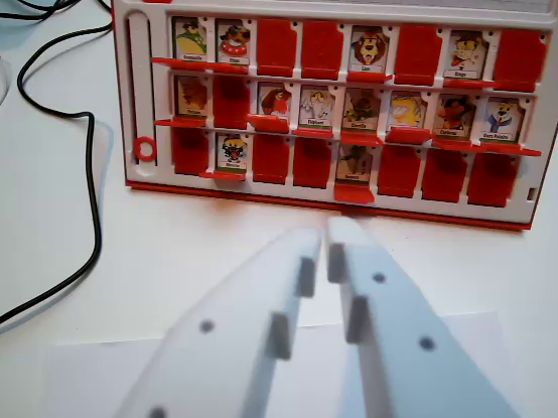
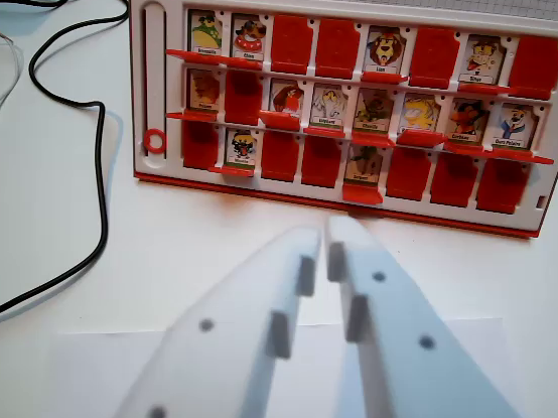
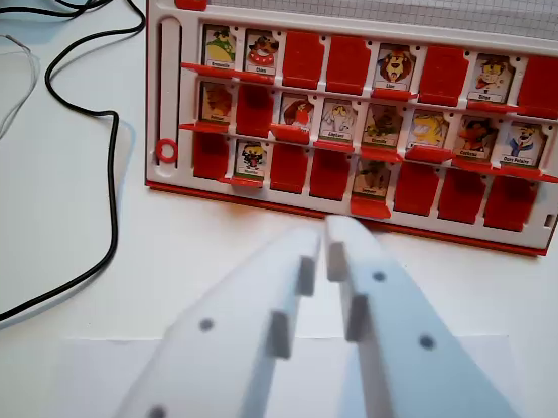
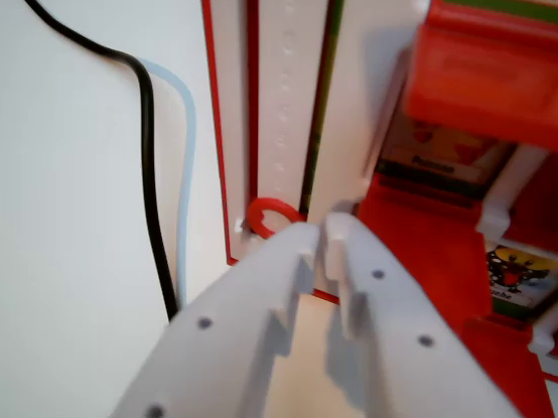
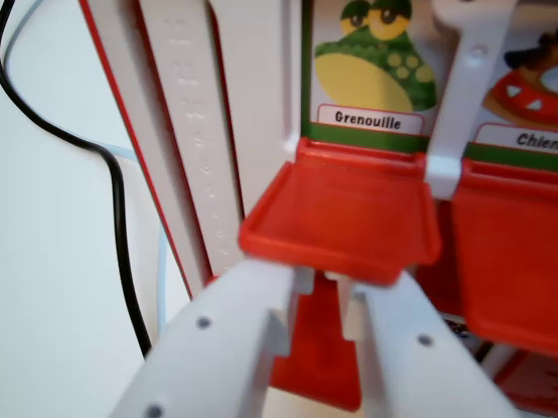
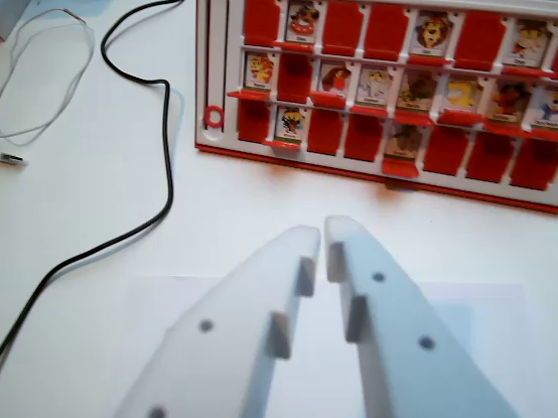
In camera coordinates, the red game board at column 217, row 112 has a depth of 30.3 cm.
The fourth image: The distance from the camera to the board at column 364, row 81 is 6.8 cm.
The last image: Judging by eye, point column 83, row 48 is 40.4 cm from the camera.
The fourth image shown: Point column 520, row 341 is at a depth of 10.1 cm.
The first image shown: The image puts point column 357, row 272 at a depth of 8.3 cm.
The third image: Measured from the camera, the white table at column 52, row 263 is 26.8 cm away.
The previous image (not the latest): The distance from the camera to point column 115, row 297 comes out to 16.9 cm.
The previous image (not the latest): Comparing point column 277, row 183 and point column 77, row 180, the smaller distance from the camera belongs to point column 277, row 183.
